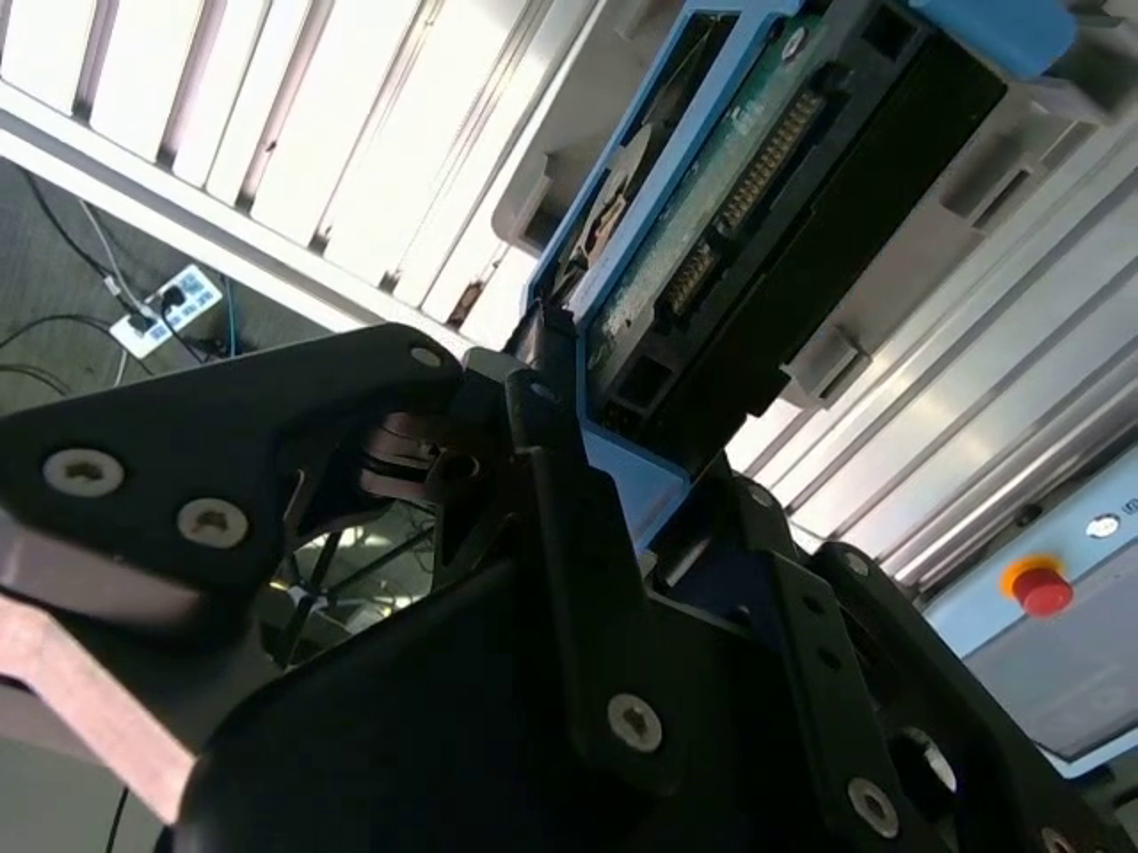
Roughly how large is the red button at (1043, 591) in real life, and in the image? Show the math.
True size ≈ 3.0 cm
Edges: (1030, 570), (1057, 614)
Apparent size = √((1057 − 1030)² + (614 − 570)²) = 52 px
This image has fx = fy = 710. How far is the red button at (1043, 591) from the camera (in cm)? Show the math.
Distance = focal length × true size ÷ apparent size = 710 × 3.0 ÷ 52 = 41.0 cm
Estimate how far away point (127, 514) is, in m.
0.064
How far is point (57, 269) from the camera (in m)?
1.256
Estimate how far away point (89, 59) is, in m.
0.319
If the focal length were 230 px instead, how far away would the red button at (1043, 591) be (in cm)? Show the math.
Distance = focal length × true size ÷ apparent size = 230 × 3.0 ÷ 52 = 13.3 cm
